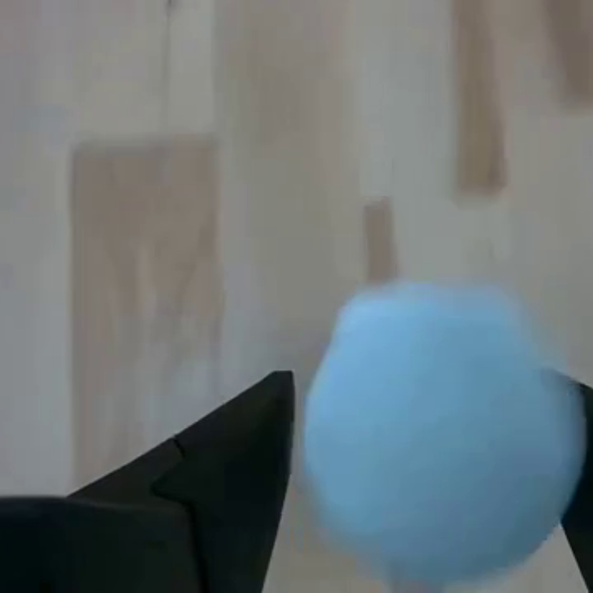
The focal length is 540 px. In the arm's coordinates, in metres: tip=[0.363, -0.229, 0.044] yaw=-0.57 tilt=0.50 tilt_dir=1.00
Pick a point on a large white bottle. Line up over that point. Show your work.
Large white bottle: at (442, 432)
Spot straight below the gripper: (410, 395)
Offset right in the picture ≈ 0.001 m
Offset up in the picture ≈ -0.004 m
Picture right, in the arm's axes = (cos(yaw), sin(yaw)) = (cos(-0.57), sin(-0.57)) = (0.842, -0.540)
Picture up, in the arm's axes = (-sin(yaw), cos(yaw)) = (0.540, 0.842)
Move = offset right × picture right + offset up × picture up = 0.001 × (0.842, -0.540) + (-0.004) × (0.540, 0.842) = (-0.001, -0.004) m
Goal = tip + move = (0.363, -0.229) + (-0.001, -0.004) = (0.362, -0.233) m
Length of the move = √((-0.001)² + (-0.004)²) = 0.004 m
Lined up to begin with (within 0.02 m)? 0.004 < 0.02, so yes
